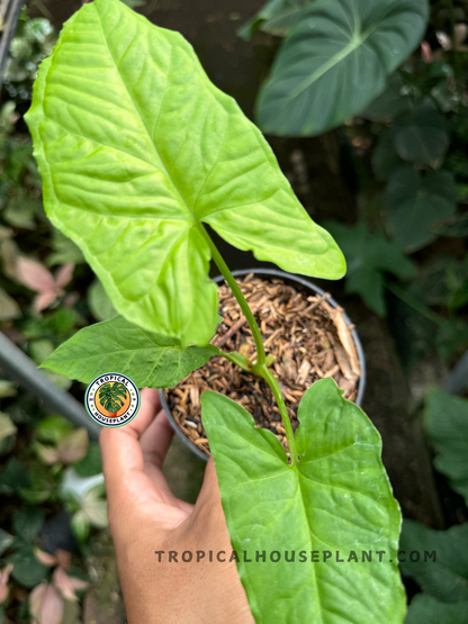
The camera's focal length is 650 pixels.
What does the black plastic pot at (293, 282) measure across? Give it in inches.
4.5 inches
depth from camera for the black plastic pot at (293, 282)
Give it in inches.
Roughly 14.5 inches from the viewpoint.
